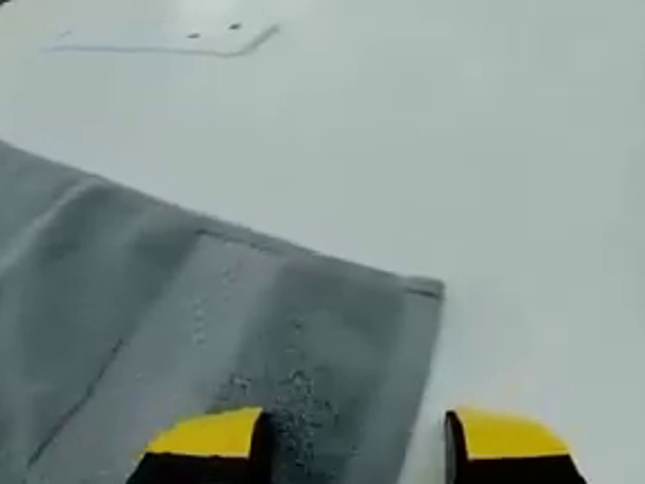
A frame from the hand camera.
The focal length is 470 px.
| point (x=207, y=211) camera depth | 19.5 cm |
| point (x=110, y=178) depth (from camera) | 21.9 cm |
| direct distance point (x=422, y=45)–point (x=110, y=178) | 20.5 cm |
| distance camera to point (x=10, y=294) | 17.1 cm |
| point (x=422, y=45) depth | 28.0 cm |
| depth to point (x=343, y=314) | 15.2 cm |
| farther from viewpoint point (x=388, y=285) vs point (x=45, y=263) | Point (x=45, y=263) |
